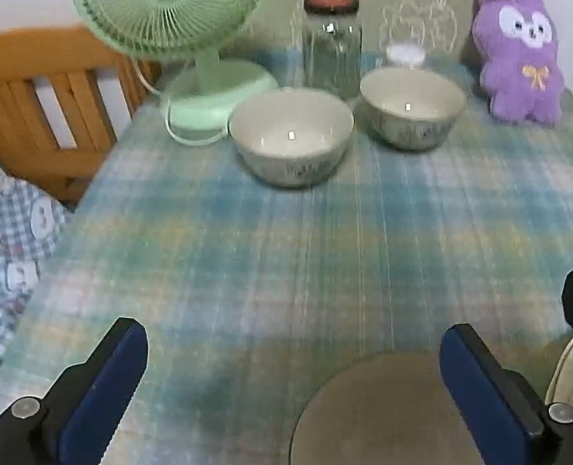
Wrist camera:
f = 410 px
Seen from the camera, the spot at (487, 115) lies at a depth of 52.2 cm.
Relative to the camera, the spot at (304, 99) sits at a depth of 44.2 cm.
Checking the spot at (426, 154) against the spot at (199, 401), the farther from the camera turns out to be the spot at (426, 154).
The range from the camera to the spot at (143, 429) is 27.9 cm.
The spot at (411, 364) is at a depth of 22.5 cm.
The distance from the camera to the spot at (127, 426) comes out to 27.9 cm.
